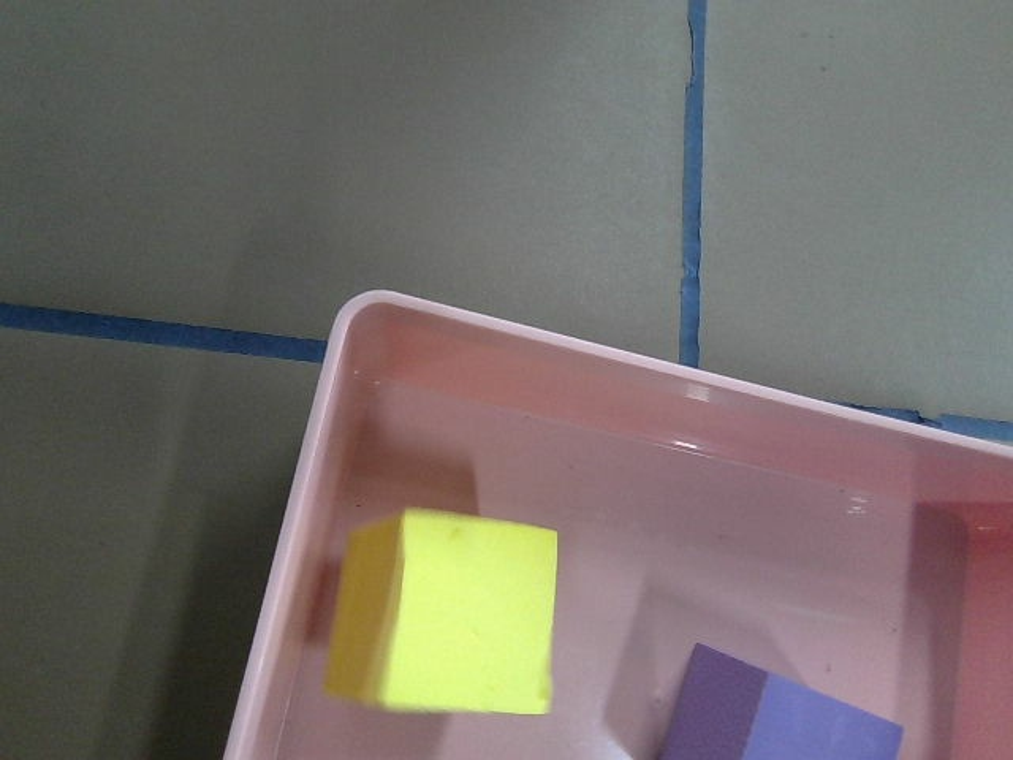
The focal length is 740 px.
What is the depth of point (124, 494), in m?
0.299
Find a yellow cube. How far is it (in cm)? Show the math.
Position in the image: (448, 592)
Edges: (436, 710), (446, 512)
Size in pixels = sqrt((446 - 436)^2 + (710 - 512)^2) = 198 px
Real size: about 6.0 cm
Distance = focal length * real size / size in pixels = 740 * 6.0 / 198 = 22.4 cm
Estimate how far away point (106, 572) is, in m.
0.293
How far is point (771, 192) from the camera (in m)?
0.378
